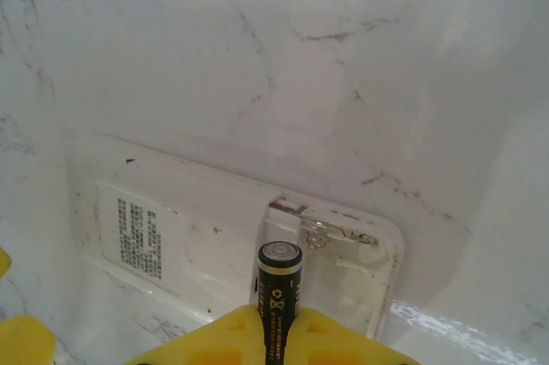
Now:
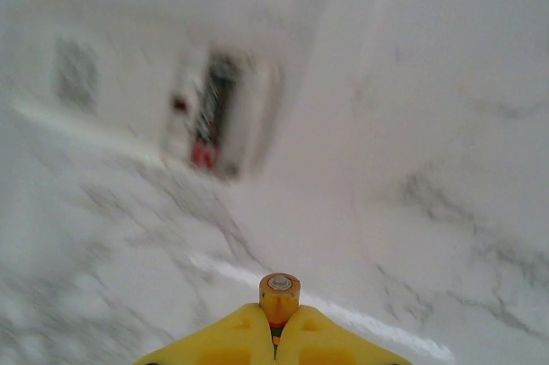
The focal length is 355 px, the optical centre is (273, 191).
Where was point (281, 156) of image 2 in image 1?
hidden
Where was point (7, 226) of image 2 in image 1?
[84, 326]
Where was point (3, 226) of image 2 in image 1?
[80, 325]
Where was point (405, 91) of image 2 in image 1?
out of view
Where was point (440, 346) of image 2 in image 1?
out of view
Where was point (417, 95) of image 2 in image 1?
out of view
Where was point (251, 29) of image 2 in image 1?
[370, 198]
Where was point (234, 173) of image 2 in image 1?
out of view
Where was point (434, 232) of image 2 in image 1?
out of view
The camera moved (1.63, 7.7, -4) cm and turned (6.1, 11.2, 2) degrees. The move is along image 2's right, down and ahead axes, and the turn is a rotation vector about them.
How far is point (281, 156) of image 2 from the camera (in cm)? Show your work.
In image 1: hidden, so can't triangulate
Estimated depth: about 14.6 cm
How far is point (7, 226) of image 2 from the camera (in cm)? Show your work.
In image 1: (84, 326)
Lens distortion: small
With the camera's turn undone = (84, 326) rotated by (-6.1, -11.2, -2) degrees = (-24, 404)
Shift in y = 404 - 226 = 178 px
Pixels from centre = 404 - 191 = 213 px
Depth = (focal length * move down - pixels from centre * move ahead) / shift = (355 * 7.7 - 213 * (-4)) / 178 = (2733.5 - (-852)) / 178 = 3585.5 / 178 = 20.1 cm
